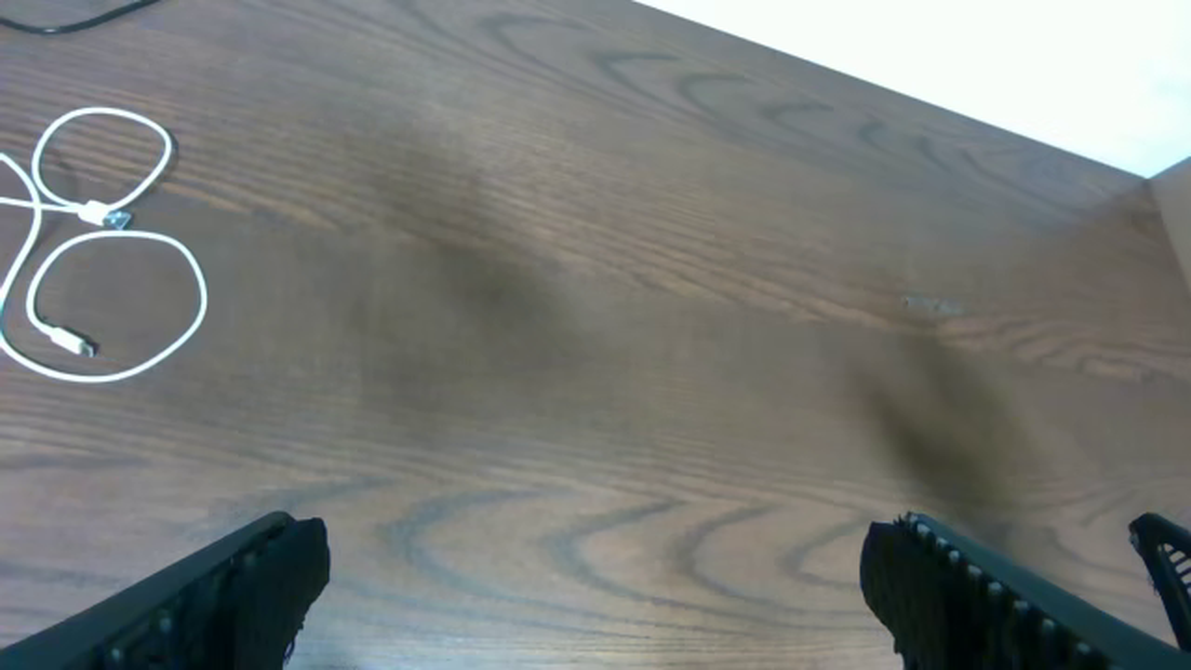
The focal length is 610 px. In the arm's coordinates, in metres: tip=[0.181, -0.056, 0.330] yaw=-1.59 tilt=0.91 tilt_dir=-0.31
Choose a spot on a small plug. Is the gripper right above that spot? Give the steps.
Small plug: at (64, 337)
Spot straight below the gripper: (413, 579)
Offset right in the picture ~ -0.225 m
Offset up in the picture ~ 0.134 m
Picture right, in the arm's axes = (cos(yaw), sin(yaw)) = (cos(-1.59), sin(-1.59)) = (-0.019, -1.000)
Picture up, in the arm's axes = (-sin(yaw), cos(yaw)) = (1.000, -0.019)
Move = offset right * picture right + offset up * picture up = -0.225 * (-0.019, -1.000) + 0.134 * (1.000, -0.019) = (0.138, 0.222) m
Target = tip + move = (0.181, -0.056) + (0.138, 0.222) = (0.319, 0.166) m
Length of the move = sqrt(0.138**2 + 0.222**2) = 0.261 m
Lined up (within 0.02 m)? 0.261 >= 0.02, so no
